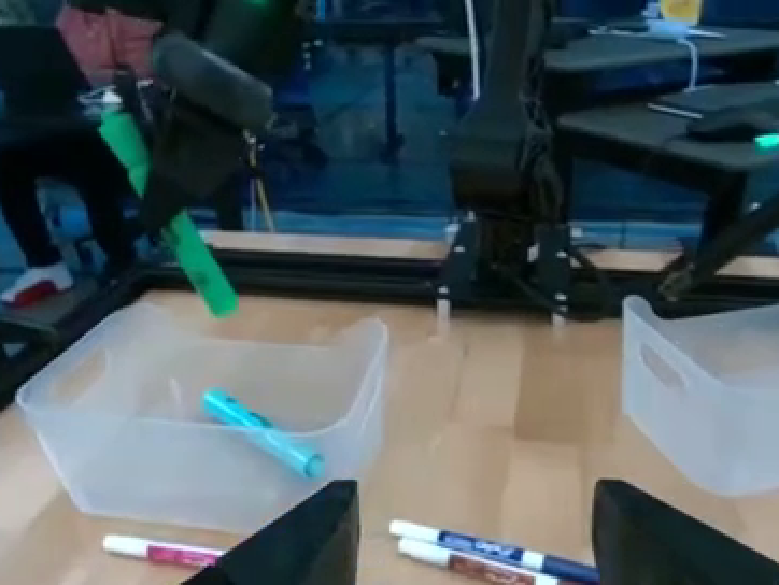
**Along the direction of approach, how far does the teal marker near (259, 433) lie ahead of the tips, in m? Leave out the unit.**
0.238

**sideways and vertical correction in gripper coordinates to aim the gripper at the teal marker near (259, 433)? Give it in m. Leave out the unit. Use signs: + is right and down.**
(-0.093, 0.088)

